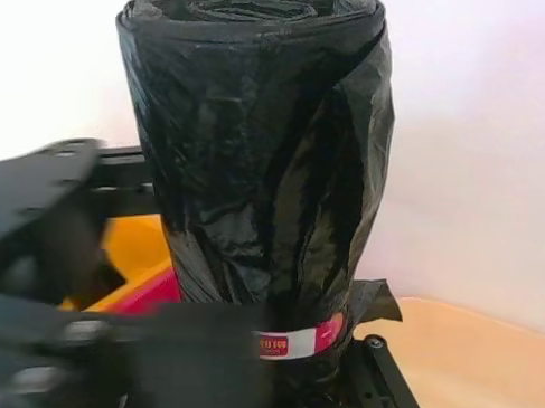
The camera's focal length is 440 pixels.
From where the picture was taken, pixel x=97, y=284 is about 0.424 m away.
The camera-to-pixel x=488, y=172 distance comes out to 0.311 m.
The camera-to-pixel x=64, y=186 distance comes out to 0.113 m.
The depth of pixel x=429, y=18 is 0.289 m.
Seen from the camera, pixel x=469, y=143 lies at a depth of 0.309 m.
